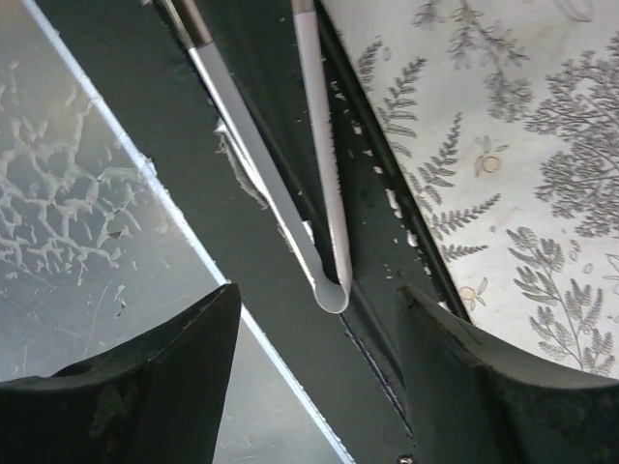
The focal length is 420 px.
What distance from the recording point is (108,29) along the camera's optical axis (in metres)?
0.209

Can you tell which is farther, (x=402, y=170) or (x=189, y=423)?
(x=402, y=170)

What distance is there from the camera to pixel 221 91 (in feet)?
0.644

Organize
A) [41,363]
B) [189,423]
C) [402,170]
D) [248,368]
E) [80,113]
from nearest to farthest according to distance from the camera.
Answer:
1. [189,423]
2. [402,170]
3. [80,113]
4. [248,368]
5. [41,363]

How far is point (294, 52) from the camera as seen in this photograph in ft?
0.626

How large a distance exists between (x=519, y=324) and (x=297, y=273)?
12.6 centimetres

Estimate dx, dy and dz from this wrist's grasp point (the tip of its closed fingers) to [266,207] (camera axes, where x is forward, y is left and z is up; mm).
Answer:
(82, 26, 34)

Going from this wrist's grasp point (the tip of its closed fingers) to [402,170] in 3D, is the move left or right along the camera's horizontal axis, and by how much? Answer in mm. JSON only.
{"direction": "right", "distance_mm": 43}

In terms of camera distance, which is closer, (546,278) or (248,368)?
(546,278)

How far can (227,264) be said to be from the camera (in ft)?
0.852

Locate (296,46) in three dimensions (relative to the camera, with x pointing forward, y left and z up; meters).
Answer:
(0.189, 0.006, 0.084)

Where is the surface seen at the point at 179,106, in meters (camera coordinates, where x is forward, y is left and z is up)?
(0.218, 0.067, 0.065)

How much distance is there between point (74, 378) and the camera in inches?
2.63

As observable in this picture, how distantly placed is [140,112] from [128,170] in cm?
3.9

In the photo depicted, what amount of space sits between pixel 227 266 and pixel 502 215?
6.25 inches

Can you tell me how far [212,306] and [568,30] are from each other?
165 millimetres

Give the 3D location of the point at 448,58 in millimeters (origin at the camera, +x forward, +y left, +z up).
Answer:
(174, -58, 73)

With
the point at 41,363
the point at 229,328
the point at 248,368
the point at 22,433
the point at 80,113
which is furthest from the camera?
the point at 41,363

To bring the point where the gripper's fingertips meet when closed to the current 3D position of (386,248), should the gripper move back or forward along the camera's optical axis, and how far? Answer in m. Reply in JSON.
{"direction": "forward", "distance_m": 0.076}

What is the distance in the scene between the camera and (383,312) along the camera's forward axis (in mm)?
246

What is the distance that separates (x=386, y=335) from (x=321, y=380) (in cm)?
6.3

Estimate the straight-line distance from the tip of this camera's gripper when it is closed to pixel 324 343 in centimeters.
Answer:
13.0

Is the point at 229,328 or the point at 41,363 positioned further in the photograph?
the point at 41,363

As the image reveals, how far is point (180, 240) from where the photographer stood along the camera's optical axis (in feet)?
0.861

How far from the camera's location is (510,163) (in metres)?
0.186

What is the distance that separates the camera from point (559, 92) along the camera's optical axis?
0.168m

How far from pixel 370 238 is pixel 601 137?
0.367 feet
